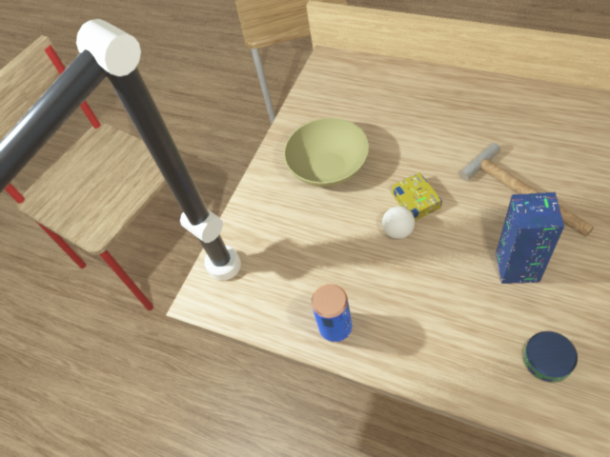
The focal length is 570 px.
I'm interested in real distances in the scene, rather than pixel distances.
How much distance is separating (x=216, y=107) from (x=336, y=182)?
164.6cm

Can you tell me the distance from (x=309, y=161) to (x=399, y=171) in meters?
0.213

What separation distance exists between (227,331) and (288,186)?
1.223 feet

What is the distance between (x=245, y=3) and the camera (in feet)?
7.814

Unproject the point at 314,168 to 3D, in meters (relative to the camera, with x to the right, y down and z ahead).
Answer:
(0.021, -0.139, 1.332)

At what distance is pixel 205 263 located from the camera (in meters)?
1.198

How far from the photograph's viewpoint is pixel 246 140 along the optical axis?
2586 millimetres

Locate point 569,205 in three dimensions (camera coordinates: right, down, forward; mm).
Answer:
(551, -49, 1190)

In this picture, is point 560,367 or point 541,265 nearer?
point 560,367

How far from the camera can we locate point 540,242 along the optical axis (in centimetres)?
98.3

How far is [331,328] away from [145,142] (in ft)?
1.515

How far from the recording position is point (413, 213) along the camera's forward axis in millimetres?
1196

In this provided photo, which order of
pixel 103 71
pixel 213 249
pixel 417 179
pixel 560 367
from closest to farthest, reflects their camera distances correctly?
pixel 103 71, pixel 560 367, pixel 213 249, pixel 417 179

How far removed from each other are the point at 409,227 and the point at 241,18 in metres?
1.524

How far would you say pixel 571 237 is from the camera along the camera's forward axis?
1.148m

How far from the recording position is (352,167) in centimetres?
131.2

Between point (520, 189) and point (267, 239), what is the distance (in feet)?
1.802

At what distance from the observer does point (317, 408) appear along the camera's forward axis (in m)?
1.884

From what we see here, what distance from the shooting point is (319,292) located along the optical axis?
1023mm

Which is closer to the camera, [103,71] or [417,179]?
[103,71]

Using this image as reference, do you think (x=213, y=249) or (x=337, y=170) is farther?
(x=337, y=170)

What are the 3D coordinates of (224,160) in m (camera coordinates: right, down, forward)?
(-0.358, -0.303, 2.538)

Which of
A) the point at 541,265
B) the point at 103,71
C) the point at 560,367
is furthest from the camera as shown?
the point at 541,265
